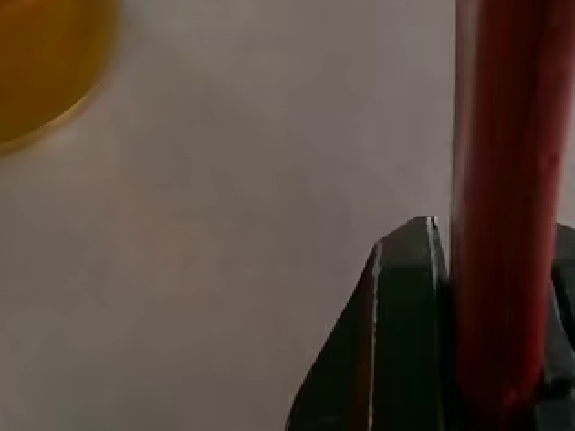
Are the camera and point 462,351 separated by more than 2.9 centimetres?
yes
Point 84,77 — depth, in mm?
142
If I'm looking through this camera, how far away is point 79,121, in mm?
137
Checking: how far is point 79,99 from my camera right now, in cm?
14
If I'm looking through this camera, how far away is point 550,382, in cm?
6
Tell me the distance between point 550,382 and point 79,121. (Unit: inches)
4
